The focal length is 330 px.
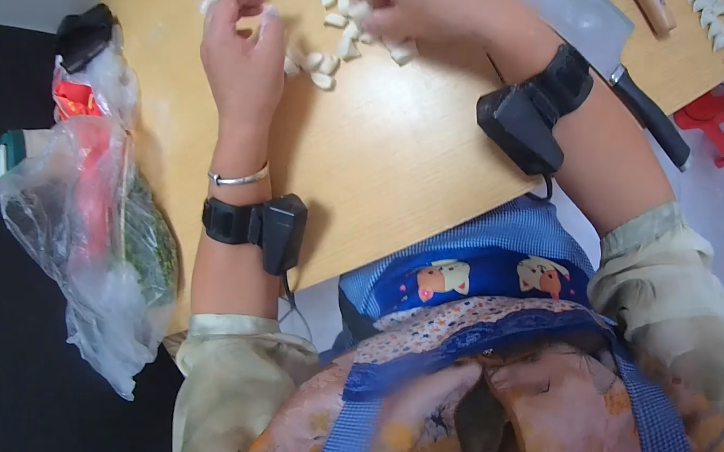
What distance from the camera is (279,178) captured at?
313 mm

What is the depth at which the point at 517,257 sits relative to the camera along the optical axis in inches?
14.26

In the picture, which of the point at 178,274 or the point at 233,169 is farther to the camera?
the point at 178,274

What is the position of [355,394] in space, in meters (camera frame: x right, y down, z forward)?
(-0.005, 0.119, 0.206)

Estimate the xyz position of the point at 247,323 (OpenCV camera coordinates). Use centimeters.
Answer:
(-10.8, 9.4, 28.7)

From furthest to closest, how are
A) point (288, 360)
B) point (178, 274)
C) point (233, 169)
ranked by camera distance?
point (178, 274)
point (288, 360)
point (233, 169)

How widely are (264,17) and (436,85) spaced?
16.0 cm

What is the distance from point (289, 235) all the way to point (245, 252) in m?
0.051

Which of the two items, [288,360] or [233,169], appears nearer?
[233,169]

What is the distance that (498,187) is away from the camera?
0.876 ft

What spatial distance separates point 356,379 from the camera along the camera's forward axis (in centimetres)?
22.3

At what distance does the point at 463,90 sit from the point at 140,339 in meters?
0.465

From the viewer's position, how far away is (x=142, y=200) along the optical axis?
1.125ft

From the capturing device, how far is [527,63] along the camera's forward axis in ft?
0.547

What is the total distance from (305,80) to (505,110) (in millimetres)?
193

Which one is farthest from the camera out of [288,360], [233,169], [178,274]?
[178,274]

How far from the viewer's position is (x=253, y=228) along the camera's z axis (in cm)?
27.2

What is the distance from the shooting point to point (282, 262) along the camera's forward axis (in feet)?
0.905

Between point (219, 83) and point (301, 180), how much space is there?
0.402 feet

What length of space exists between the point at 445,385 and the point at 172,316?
1.193 ft

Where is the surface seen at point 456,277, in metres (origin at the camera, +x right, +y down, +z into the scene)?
(0.105, 0.059, 0.350)

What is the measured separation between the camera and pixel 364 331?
15.38 inches
